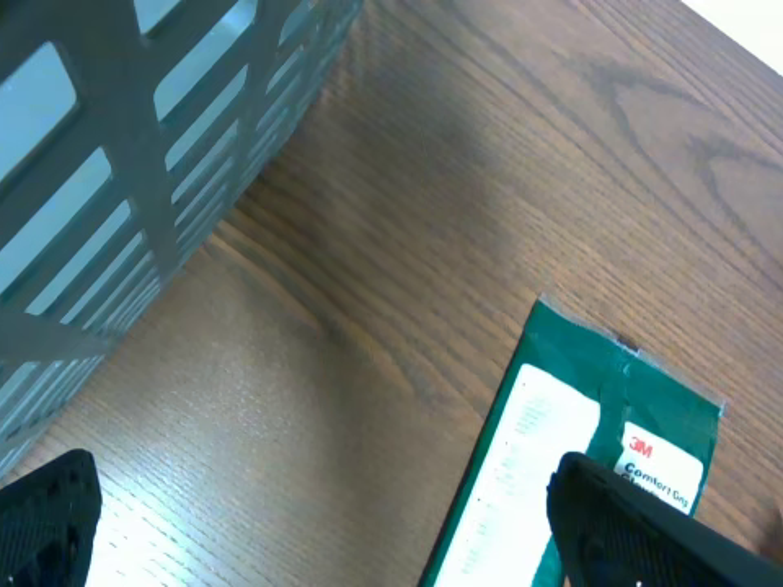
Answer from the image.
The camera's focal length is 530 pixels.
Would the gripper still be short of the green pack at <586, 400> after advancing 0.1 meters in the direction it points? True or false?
True.
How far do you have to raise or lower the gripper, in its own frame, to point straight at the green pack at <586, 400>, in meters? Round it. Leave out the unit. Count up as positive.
-0.12
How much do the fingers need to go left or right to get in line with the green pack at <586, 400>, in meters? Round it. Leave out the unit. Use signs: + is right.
+0.15
